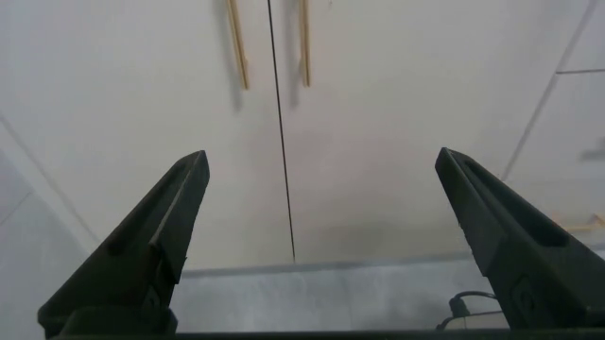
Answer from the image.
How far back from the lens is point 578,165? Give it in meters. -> ~0.555 m
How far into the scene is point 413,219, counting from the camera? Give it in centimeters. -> ~63.1 cm
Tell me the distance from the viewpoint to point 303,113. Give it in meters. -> ~0.454 m
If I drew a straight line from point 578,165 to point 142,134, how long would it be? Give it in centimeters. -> ~75.9 cm
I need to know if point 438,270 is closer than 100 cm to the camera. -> yes
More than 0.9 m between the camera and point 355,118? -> no
